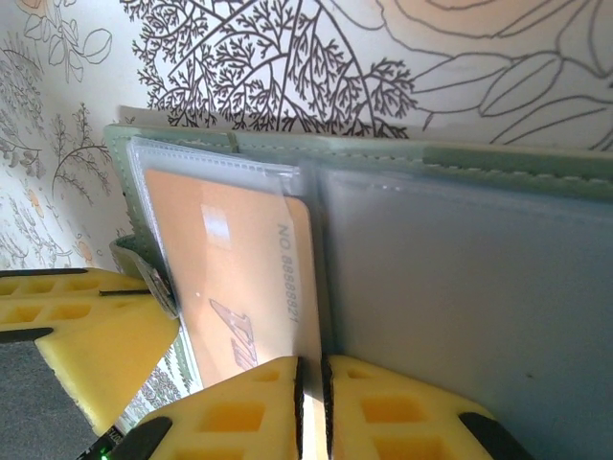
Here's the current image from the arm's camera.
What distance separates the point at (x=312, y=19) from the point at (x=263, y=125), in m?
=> Estimated: 0.024 m.
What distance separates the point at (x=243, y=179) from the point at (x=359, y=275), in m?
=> Estimated: 0.031 m.
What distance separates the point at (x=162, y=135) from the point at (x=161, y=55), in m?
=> Estimated: 0.021 m.
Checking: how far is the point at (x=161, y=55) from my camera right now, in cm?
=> Around 9.4 cm.
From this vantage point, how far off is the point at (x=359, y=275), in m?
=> The camera is 0.072 m from the point at (x=359, y=275).
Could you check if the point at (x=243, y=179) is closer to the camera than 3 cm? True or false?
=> false
